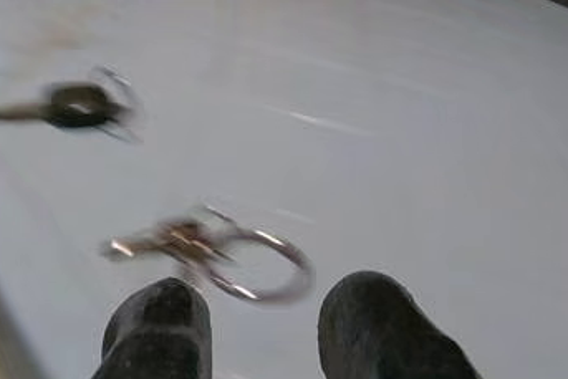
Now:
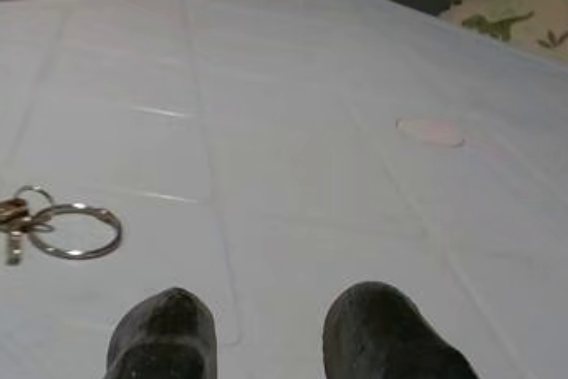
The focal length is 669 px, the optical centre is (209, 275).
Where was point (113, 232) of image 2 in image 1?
[301, 274]
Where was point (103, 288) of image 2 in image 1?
[286, 342]
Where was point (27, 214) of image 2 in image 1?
[203, 240]
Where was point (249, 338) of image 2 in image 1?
out of view
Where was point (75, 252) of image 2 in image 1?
[257, 292]
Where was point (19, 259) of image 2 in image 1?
hidden
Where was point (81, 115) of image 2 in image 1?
[257, 123]
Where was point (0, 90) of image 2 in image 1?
[171, 87]
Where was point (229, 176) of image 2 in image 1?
[423, 212]
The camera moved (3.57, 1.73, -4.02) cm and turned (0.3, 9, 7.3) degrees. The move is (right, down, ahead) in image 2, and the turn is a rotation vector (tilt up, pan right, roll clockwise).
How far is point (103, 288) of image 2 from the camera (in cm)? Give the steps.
Same point in image 1: (286, 342)
Lens distortion: small
Without the rotation = (286, 342) rotated by (-0.3, -9, -7.3) degrees = (189, 341)
Shift in x = 189 - 103 = 86 px
Pixels from centre = 189 - 209 = -20 px
Depth = (focal length × move right - pixels from centre × move ahead) / shift = (669 × 3.57 - (-20) × (-4.02)) / 86 = (2388.33 - 80.4) / 86 = 2307.93 / 86 = 26.8 cm
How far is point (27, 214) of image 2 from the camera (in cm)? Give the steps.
Same point in image 1: (203, 240)
Lens distortion: small
Without the rotation = (203, 240) rotated by (-0.3, -9, -7.3) degrees = (93, 251)
Shift in x = 93 - 27 = 66 px
Pixels from centre = 93 - 209 = -116 px
Depth = (focal length × move right - pixels from centre × move ahead) / shift = (669 × 3.57 - (-116) × (-4.02)) / 66 = (2388.33 - 466.32) / 66 = 1922.01 / 66 = 29.1 cm
